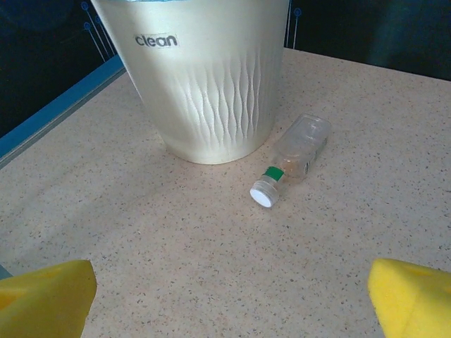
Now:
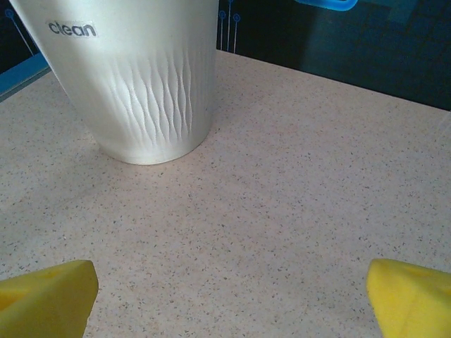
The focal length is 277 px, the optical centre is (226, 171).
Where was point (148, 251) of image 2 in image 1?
[215, 248]
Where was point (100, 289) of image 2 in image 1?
[172, 282]
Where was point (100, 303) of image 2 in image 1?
[172, 295]
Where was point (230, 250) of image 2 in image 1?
[296, 252]
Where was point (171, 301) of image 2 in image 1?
[239, 299]
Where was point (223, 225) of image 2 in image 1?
[288, 226]
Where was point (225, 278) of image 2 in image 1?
[291, 280]
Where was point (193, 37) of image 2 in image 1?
[264, 39]
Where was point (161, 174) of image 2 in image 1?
[225, 173]
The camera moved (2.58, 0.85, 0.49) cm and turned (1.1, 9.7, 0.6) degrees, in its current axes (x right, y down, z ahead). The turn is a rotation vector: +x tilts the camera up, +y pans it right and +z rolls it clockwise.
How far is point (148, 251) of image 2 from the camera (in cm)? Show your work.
Same point in image 1: (215, 248)
Lens distortion: small
With the camera's turn undone = (215, 248) rotated by (-1.1, -9.7, -0.6) degrees = (168, 256)
Parallax in x = 168 - 148 = 20 px
Pixels from centre = 168 - 226 = -58 px
Depth = (focal length * move right - pixels from centre * move ahead) / parallax = (277 * 2.58 - (-58) * 0.49) / 20 = (714.66 - (-28.42)) / 20 = 743.08 / 20 = 37.2 cm
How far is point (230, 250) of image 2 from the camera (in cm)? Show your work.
Same point in image 1: (296, 252)
Lens distortion: small
With the camera's turn undone = (296, 252) rotated by (-1.1, -9.7, -0.6) degrees = (249, 255)
Parallax in x = 249 - 230 = 19 px
Pixels from centre = 249 - 226 = 23 px
Depth = (focal length * move right - pixels from centre * move ahead) / parallax = (277 * 2.58 - 23 * 0.49) / 19 = (714.66 - 11.27) / 19 = 703.39 / 19 = 37.0 cm
